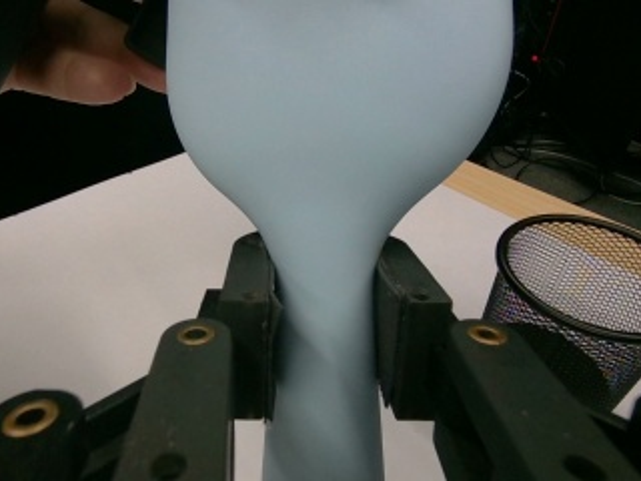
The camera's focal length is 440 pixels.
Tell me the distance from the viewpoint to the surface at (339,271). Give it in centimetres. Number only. 7.9
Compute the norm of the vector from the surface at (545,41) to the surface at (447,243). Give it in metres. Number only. 1.810
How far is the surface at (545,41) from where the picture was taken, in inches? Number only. 71.7
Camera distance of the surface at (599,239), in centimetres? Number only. 26.0
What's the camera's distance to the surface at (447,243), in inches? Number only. 15.7
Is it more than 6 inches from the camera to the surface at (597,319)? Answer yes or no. Yes
